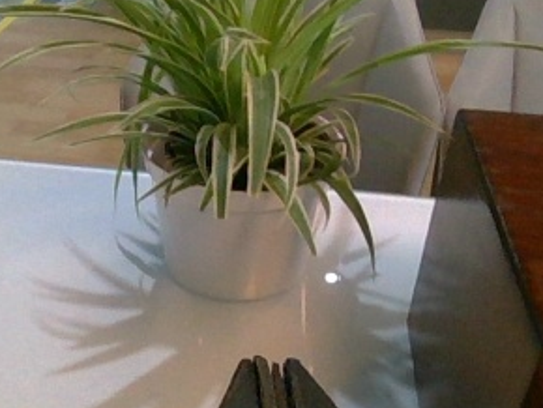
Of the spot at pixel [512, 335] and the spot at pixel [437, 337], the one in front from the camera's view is the spot at pixel [512, 335].
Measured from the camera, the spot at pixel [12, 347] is 62 centimeters away.
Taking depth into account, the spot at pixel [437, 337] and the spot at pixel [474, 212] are 12 centimeters apart.
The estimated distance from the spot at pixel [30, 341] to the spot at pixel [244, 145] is 25 centimeters.
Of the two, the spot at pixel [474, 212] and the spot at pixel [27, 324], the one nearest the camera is the spot at pixel [474, 212].
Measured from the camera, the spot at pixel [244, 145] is 57 centimeters away.
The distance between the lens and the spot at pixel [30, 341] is 63 centimeters.
